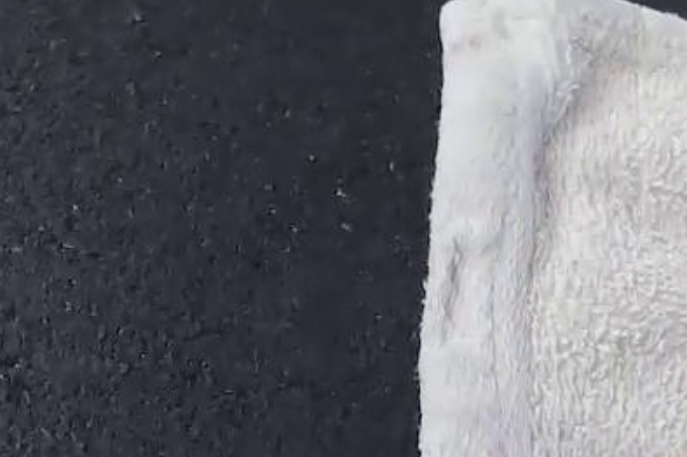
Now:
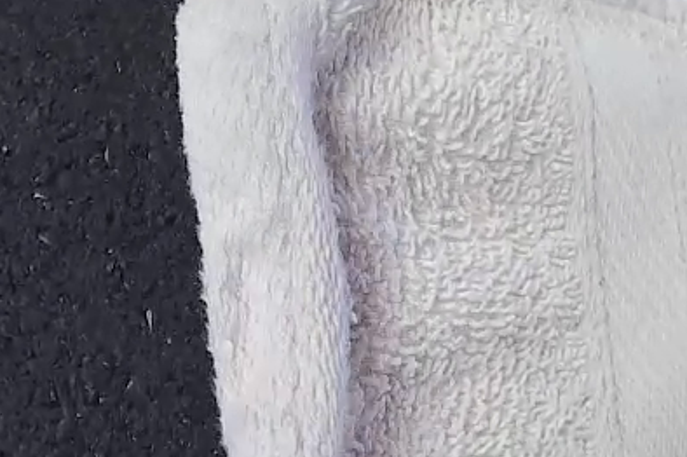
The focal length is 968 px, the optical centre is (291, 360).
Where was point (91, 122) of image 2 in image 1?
[381, 141]
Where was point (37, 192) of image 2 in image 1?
[339, 191]
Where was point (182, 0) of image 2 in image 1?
[443, 50]
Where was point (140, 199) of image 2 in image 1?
[419, 201]
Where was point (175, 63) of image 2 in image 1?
[439, 100]
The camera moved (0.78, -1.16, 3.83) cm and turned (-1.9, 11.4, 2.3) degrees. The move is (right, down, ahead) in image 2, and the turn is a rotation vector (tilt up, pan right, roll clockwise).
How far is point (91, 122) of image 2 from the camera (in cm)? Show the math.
Same point in image 1: (381, 141)
Lens distortion: too large to triangulate
Depth by eye ≈ 12.2 cm
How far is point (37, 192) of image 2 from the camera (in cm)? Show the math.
Same point in image 1: (339, 191)
Lens distortion: too large to triangulate
Depth by eye ≈ 11.8 cm
